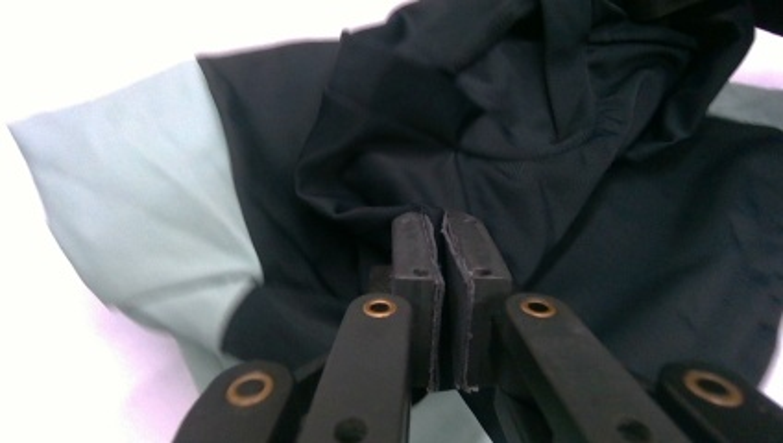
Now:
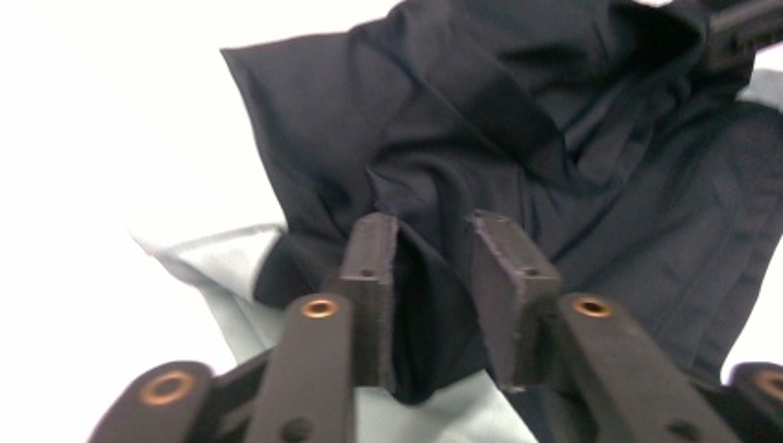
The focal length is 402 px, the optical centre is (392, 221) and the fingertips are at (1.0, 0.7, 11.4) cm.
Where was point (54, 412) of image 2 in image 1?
out of view
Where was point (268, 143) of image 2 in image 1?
[247, 171]
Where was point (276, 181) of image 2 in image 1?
[251, 221]
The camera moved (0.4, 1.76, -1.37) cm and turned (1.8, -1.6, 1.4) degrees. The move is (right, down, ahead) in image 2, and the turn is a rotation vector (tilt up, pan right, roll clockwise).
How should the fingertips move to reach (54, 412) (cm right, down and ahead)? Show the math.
In image 1: out of view, so can't triangulate
Estimated depth ≈ 12.6 cm
Right of the camera ≈ -10.7 cm
Down from the camera ≈ 6.1 cm
From the fingertips = (right, down, depth) − fingertips = (-10.7, 6.1, 12.6) − (1.0, 0.7, 11.4) = (-11.7, 5.4, 1.2) cm
Between the fingers? no
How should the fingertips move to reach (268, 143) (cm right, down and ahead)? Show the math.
In image 1: (247, 171)
Lens distortion: small
With the camera's turn undone = (247, 171) rotated by (-1.8, 1.6, -1.4) degrees = (259, 188)
Disparity in y = 188 − 143 = 45 px
Pixels from centre = 188 − 221 = -33 px
Depth = (focal length × move down − pixels from centre × move ahead) ÷ disparity = (402 × 1.76 − (-33) × (-1.37)) ÷ 45 = (707.52 − 45.21) ÷ 45 = 662.31 ÷ 45 = 14.7 cm
Right of the camera = (x − centre x) × depth ÷ focal length = (268 − 392) × 14.7 ÷ 402 = -4.5 cm
Down from the camera = (y − centre y) × depth ÷ focal length = (143 − 221) × 14.7 ÷ 402 = -2.9 cm
From the fingertips = (right, down, depth) − fingertips = (-4.5, -2.9, 14.7) − (1.0, 0.7, 11.4) = (-5.5, -3.6, 3.3) cm
Between the fingers? no
